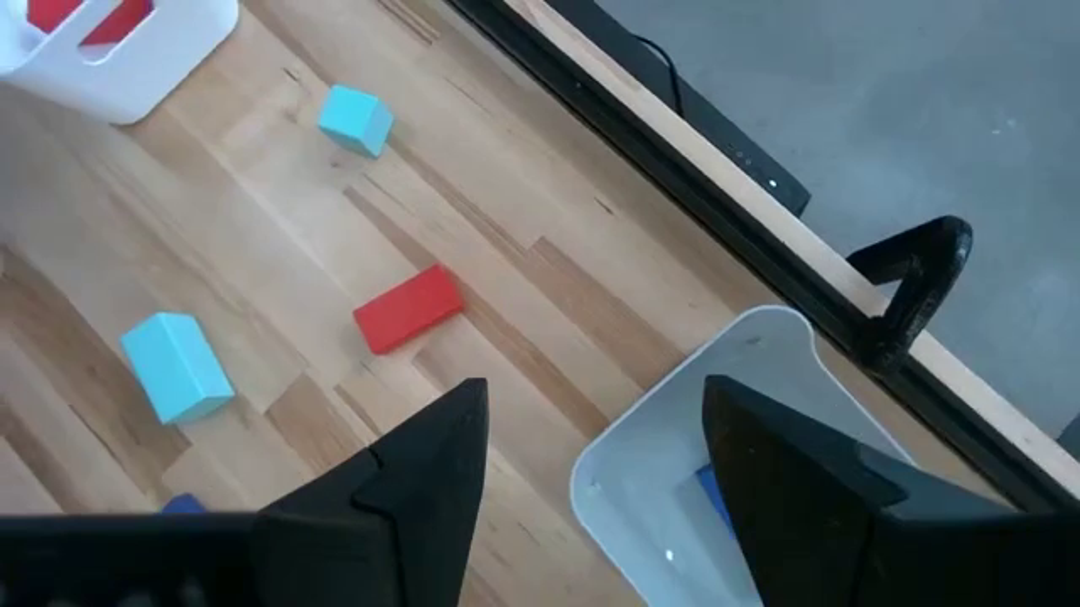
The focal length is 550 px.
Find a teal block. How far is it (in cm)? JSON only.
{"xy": [166, 348], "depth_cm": 32.3}
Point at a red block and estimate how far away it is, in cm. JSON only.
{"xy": [417, 304], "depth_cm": 33.3}
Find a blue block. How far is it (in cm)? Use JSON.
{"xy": [355, 118], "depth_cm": 33.3}
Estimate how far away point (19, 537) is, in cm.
3.6
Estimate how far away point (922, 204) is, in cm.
118.3
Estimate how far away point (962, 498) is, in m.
0.06
